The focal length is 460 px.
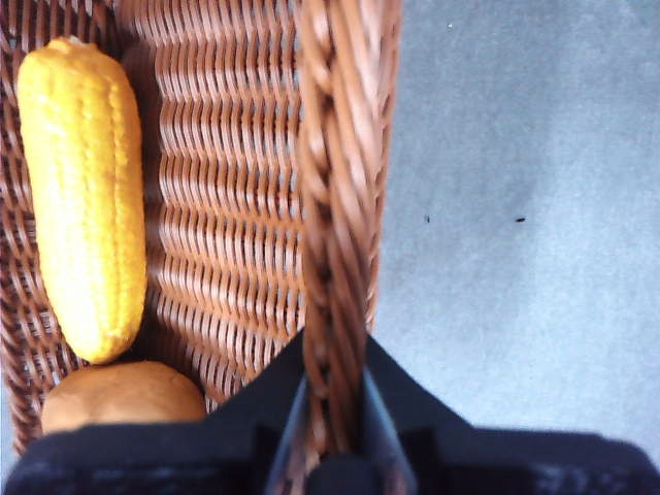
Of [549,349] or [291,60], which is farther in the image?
[549,349]

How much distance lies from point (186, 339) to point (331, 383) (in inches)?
5.08

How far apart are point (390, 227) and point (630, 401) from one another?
17.7cm

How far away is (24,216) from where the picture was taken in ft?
0.709

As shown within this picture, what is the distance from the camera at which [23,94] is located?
6.99 inches

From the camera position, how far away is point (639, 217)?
0.268 metres

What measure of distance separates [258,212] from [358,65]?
0.100 m

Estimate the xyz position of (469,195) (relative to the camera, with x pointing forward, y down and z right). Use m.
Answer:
(0.285, -0.031, 0.080)

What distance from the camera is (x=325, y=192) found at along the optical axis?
0.094 meters

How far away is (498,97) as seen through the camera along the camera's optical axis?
0.905 ft

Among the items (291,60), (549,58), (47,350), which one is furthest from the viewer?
(549,58)

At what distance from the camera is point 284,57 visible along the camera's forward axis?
164 millimetres

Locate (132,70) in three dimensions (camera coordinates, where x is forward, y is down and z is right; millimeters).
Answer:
(209, -79, -92)

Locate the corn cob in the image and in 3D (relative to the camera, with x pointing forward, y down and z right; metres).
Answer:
[84,197], at (0.185, -0.019, -0.101)

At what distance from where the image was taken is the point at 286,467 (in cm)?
6.7

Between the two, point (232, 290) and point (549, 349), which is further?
point (549, 349)

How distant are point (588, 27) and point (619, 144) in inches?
2.69

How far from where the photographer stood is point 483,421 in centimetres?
29.8
